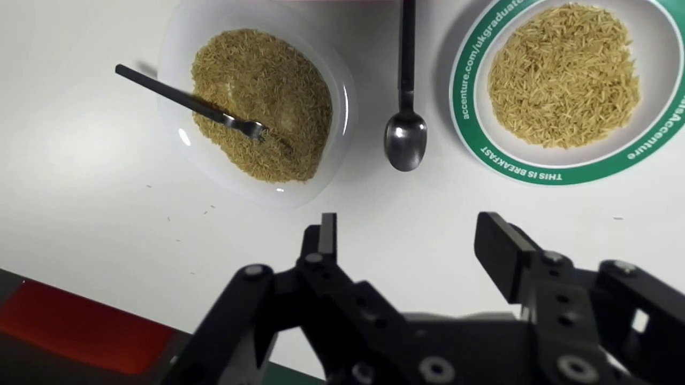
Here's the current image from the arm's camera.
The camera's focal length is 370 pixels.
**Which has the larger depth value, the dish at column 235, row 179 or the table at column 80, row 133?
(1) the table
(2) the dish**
1

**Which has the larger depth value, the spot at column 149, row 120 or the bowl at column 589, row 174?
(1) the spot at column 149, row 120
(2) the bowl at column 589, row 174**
1

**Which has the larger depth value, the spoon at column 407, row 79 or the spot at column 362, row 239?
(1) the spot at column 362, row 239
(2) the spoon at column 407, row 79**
1

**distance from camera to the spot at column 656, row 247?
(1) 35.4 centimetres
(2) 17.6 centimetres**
1

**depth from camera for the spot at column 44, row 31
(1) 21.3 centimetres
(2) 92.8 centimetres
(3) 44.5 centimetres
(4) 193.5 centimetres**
3

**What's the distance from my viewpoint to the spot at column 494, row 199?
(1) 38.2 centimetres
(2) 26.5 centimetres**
1

